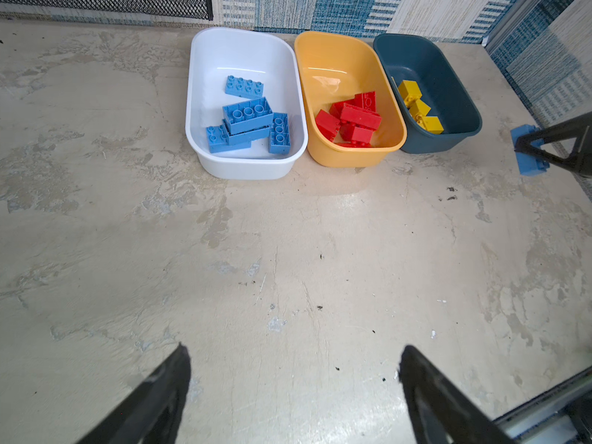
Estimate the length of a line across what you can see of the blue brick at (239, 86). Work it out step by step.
Real size ≈ 6.4 cm
Edge pixels: (226, 84), (263, 92)
Size in pixels = √((263 - 226)² + (92 - 84)²) = 38 px
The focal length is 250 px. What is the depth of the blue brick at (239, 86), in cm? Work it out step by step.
Depth = focal length × real size / size in pixels = 250 × 6.4 / 38 = 42.1 cm
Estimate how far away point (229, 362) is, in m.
0.29
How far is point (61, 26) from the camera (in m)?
0.42
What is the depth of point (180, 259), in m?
0.32
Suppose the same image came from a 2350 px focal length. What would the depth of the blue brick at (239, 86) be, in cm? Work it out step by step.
Depth = focal length × real size / size in pixels = 2350 × 6.4 / 38 = 395.8 cm
